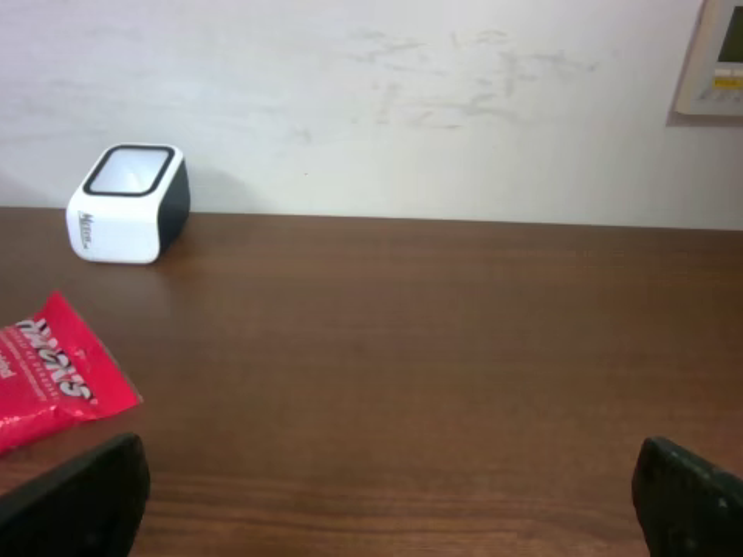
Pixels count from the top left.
(1) What left-right shift would put the TCP in line with the red bag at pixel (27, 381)? Use a full sentence.
Solution: To be in line with the red bag, the fingertips should slide 22.7 cm left.
(2) Project the fingertip-to-red bag vector onto the approach axis: how long is it? Use a full sentence.
Solution: Projected onto the approach axis, the distance from the fingertips to the red bag comes to 18.1 cm.
